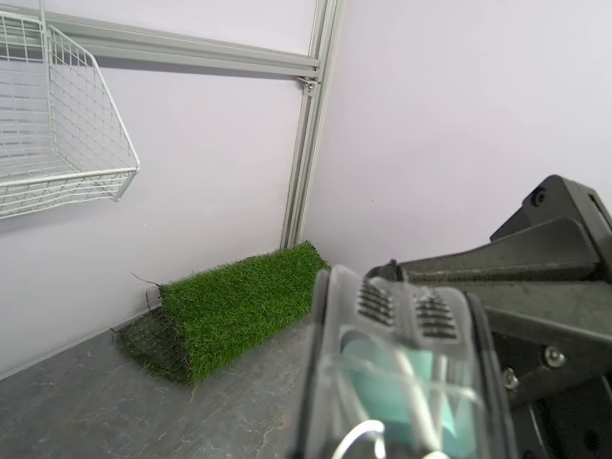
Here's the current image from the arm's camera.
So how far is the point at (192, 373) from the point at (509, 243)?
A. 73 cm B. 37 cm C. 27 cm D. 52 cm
D
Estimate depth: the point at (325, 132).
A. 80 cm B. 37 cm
A
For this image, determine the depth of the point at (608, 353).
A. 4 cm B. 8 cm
B
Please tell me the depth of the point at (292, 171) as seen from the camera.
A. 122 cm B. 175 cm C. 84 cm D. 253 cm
C
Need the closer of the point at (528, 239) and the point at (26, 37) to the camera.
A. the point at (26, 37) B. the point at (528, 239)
B
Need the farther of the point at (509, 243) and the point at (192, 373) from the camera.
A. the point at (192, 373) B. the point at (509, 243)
A
